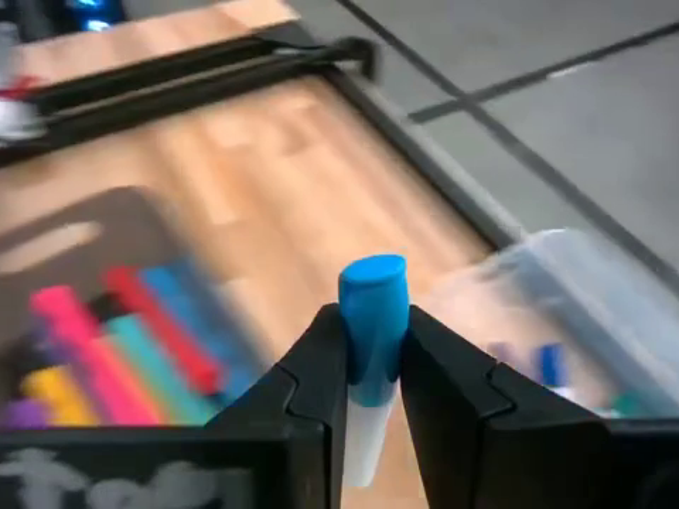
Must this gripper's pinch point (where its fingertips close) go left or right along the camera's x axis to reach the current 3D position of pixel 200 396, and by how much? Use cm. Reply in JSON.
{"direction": "left", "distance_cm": 9.3}

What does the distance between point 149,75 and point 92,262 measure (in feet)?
0.722

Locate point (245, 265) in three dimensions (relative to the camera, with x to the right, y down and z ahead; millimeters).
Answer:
(-73, 8, 358)

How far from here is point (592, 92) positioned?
2.059 metres

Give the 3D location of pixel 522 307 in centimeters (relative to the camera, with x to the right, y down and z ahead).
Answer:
(14.0, 4.0, 35.1)

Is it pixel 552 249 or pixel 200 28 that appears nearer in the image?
pixel 552 249

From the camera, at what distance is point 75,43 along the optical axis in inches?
20.04

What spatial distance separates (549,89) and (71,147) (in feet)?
6.913

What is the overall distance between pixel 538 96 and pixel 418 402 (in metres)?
2.215

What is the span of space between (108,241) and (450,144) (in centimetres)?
160.5

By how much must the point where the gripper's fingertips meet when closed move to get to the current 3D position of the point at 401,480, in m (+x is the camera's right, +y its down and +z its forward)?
(0.027, 0.117, 0.167)

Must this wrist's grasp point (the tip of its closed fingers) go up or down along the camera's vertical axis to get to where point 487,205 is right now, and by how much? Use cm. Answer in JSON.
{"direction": "up", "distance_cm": 6.0}

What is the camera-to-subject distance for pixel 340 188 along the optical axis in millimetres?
413

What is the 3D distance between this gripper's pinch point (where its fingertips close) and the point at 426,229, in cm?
29.2

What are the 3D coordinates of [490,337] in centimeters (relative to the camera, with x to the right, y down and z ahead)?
(10.9, 6.0, 33.5)

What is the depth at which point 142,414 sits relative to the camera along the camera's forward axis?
259 mm

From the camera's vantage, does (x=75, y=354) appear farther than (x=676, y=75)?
No

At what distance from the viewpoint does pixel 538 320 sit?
34.6cm

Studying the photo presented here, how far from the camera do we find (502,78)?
206.8 centimetres

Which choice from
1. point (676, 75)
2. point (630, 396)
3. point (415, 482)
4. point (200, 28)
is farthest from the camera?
point (676, 75)

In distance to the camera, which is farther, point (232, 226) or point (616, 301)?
point (232, 226)

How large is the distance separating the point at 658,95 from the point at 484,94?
32.68 inches

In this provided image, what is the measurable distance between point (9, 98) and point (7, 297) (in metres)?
0.184

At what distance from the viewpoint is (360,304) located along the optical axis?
0.300ft

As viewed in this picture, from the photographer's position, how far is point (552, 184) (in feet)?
5.578

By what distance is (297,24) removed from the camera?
52.8 centimetres

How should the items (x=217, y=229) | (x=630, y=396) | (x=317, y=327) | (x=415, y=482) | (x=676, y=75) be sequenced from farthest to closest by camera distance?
(x=676, y=75)
(x=217, y=229)
(x=630, y=396)
(x=415, y=482)
(x=317, y=327)
